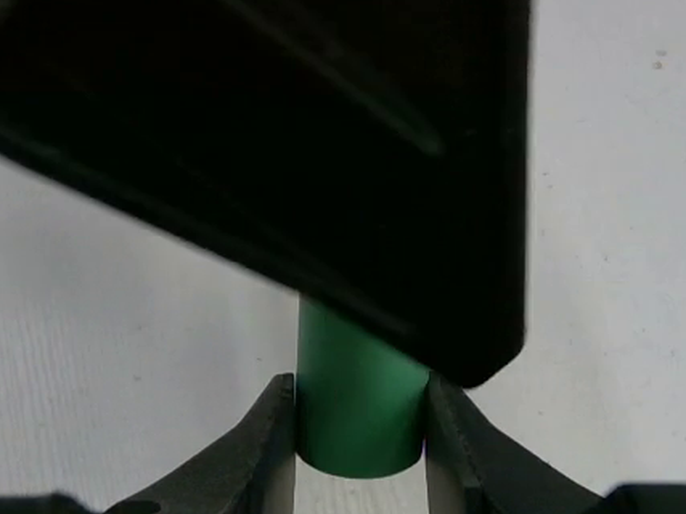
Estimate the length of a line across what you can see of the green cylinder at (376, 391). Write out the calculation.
Physical span: about 2.7 cm
Edges: (295, 386), (425, 394)
Span in pixels = sqrt((425 - 295)^2 + (394 - 386)^2) = 130 px
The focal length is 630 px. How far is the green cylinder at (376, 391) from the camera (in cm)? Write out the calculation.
Distance = focal length * physical span / span in pixels = 630 * 2.7 / 130 = 13.1 cm
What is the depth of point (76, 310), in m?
0.288
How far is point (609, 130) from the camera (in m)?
0.384
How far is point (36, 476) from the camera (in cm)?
26.5
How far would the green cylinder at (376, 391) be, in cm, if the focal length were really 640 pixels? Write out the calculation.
Distance = focal length * physical span / span in pixels = 640 * 2.7 / 130 = 13.3 cm
